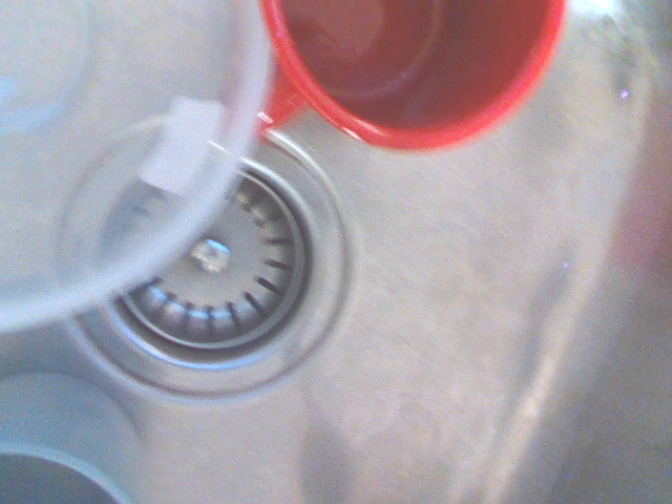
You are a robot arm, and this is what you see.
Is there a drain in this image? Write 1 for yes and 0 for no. 1
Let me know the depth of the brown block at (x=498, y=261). There isn't a brown block in this view.
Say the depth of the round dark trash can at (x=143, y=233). No round dark trash can in view, so I can't say.
